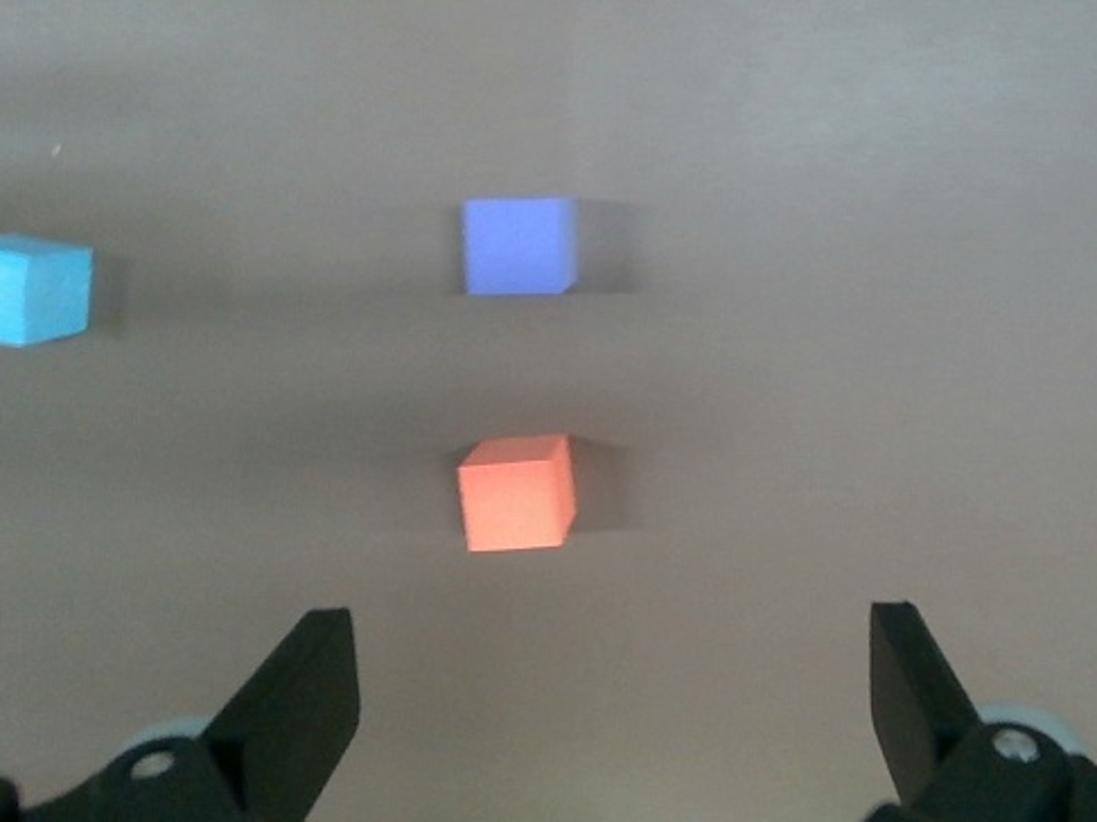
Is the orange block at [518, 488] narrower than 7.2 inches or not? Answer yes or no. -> Yes
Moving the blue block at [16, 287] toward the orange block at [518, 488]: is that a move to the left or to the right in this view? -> right
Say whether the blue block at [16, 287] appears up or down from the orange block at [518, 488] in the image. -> up
